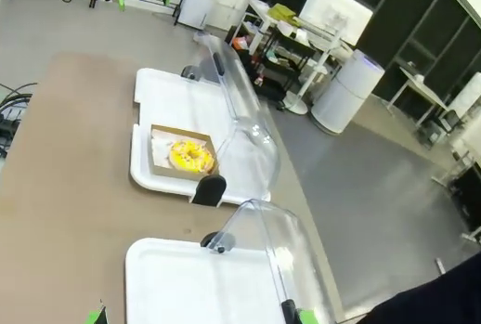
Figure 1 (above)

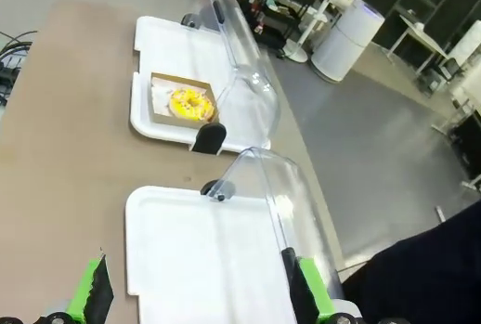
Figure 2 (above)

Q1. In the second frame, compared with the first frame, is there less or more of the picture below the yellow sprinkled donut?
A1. more

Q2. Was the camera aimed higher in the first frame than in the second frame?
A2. yes

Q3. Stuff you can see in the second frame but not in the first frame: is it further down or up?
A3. down

